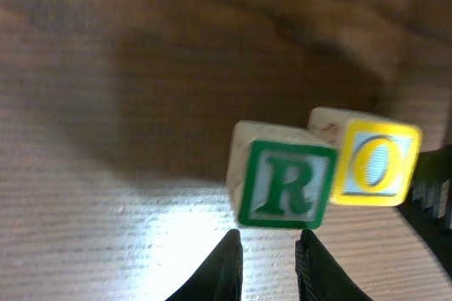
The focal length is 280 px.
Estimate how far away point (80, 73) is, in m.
0.092
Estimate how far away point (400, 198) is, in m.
0.102
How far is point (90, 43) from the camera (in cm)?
9.0
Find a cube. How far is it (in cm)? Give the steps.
Pixel: (376, 141)
Edge pixels: (352, 203), (367, 113)
Apparent size = sqrt((367 - 352)^2 + (203 - 113)^2) = 91 px
Real size: about 3.1 cm
Distance from the camera = focal length * real size / apparent size = 280 * 3.1 / 91 = 9.5 cm
